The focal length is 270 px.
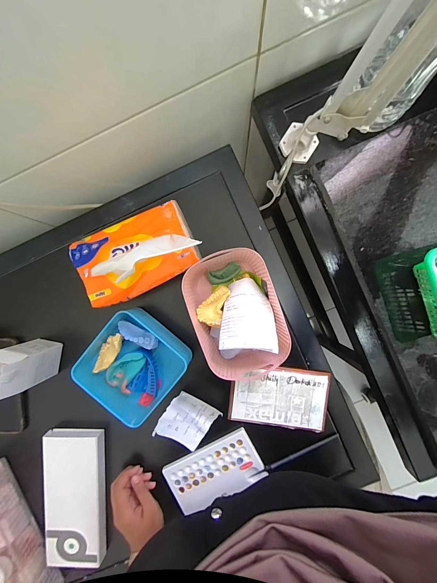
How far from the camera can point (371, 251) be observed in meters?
0.36

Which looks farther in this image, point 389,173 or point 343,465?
point 343,465

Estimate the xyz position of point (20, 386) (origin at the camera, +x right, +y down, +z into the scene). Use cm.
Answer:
(-27.5, 13.2, 37.1)

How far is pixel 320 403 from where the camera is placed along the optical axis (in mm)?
422

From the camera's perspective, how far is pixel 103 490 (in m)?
0.44

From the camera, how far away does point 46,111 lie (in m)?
0.41

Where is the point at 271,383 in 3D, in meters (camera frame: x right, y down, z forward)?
(0.084, 0.147, 0.426)

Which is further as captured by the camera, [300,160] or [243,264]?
[243,264]

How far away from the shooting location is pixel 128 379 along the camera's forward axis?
1.355 ft

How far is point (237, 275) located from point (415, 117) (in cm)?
31.8

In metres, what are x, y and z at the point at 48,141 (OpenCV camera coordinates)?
(-0.266, -0.235, 0.419)

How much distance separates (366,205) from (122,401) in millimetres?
458

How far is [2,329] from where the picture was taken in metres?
0.51

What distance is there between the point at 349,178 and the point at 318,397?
0.33m

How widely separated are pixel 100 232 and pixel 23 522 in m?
0.49

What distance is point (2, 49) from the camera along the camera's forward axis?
1.139 feet

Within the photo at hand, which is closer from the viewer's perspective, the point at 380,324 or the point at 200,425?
the point at 380,324

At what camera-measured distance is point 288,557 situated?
0.17 metres

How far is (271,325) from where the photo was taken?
1.219 ft

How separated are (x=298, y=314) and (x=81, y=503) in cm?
45.9

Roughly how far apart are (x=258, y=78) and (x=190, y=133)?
0.13m
